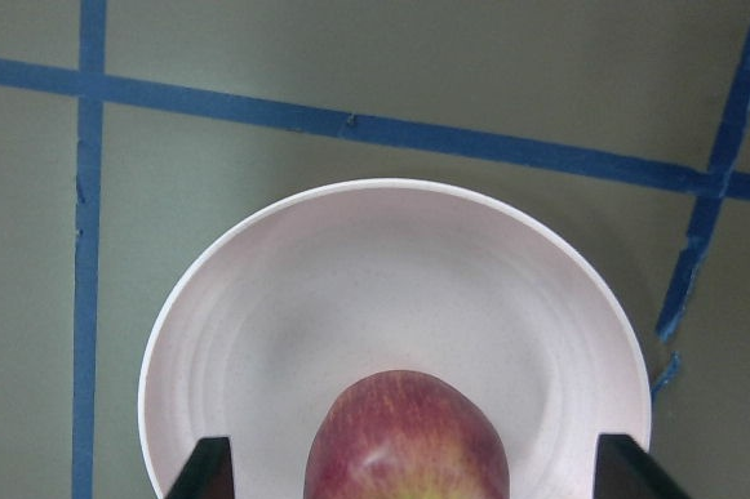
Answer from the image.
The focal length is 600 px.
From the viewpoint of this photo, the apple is 189 mm away.
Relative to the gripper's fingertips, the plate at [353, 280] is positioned 19 mm left, 32 mm up and 86 mm forward.
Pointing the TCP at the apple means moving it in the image down.
